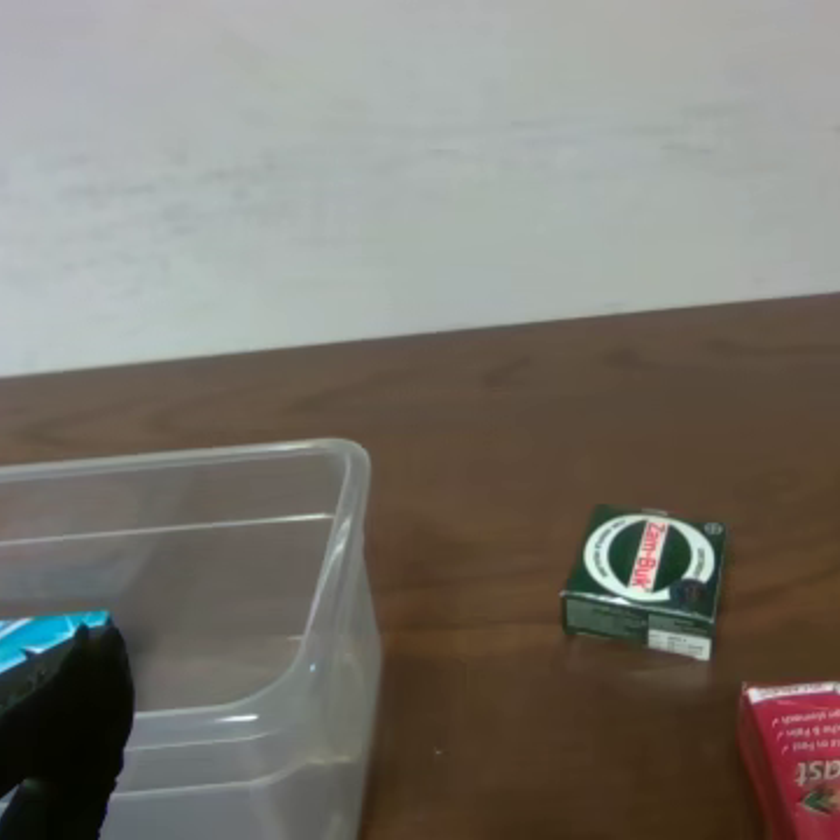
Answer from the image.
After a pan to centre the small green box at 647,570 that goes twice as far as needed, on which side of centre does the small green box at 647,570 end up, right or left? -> left
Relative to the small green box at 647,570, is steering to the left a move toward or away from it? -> away from
